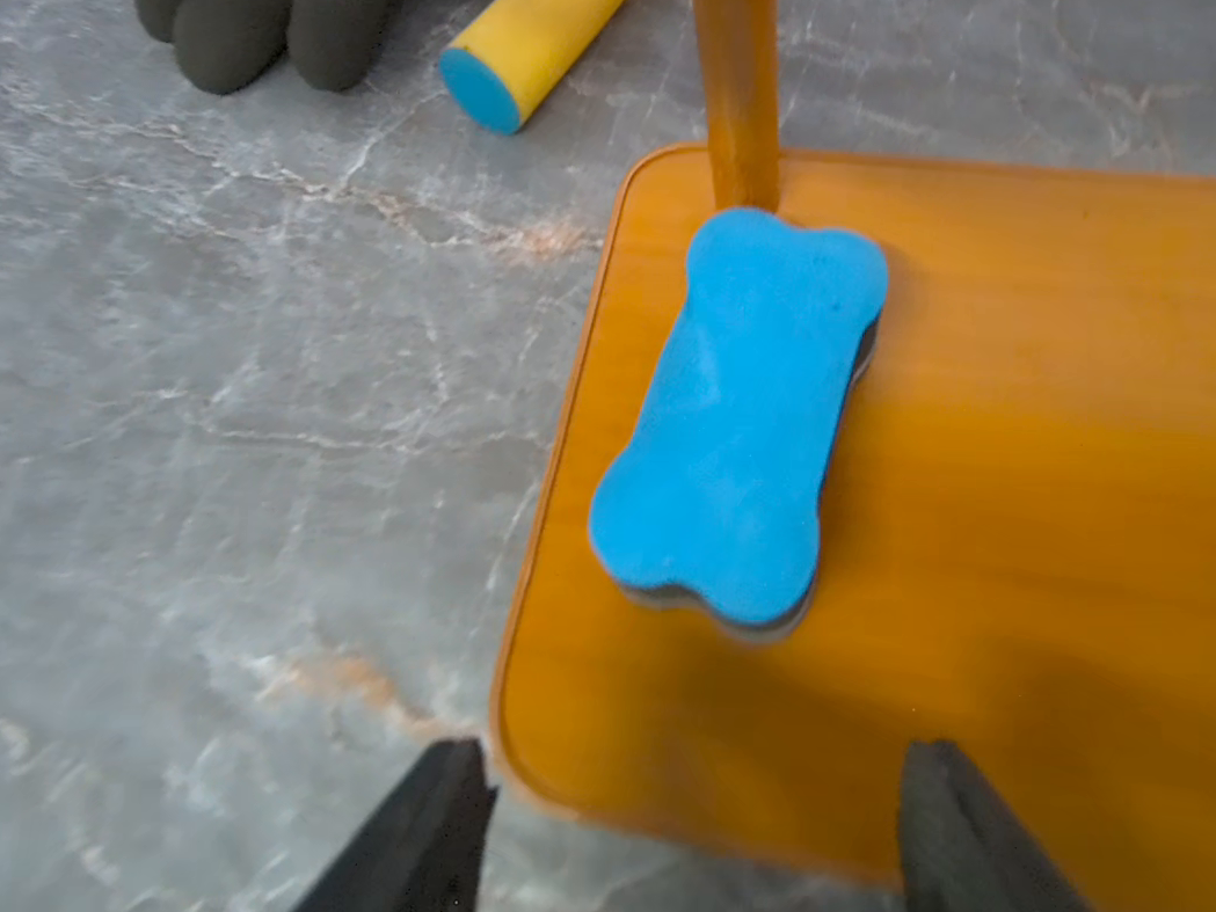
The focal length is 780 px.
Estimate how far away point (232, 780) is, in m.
0.143
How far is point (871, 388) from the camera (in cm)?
15.9
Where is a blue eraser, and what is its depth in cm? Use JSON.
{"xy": [706, 500], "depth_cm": 12.5}
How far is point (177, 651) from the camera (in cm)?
15.5
